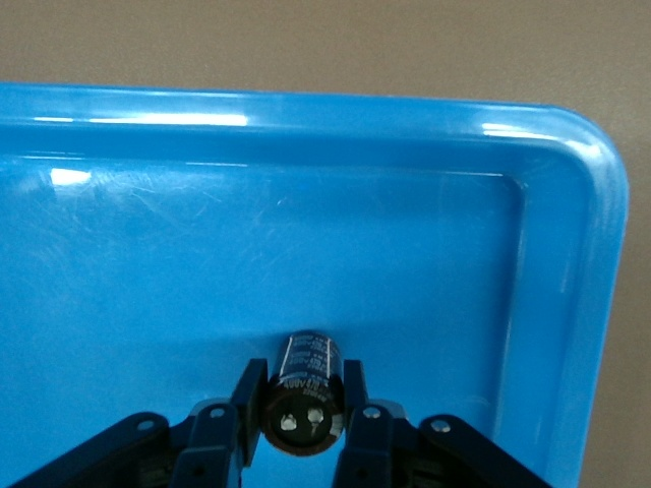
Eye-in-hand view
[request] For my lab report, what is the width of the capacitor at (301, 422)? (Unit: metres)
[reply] about 0.027 m
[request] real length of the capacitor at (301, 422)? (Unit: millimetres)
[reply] about 52 mm
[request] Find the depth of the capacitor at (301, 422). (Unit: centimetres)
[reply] about 13.6 cm
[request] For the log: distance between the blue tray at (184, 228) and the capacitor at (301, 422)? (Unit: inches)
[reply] about 3.7 in
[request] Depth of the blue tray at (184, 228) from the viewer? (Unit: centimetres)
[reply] about 16.9 cm
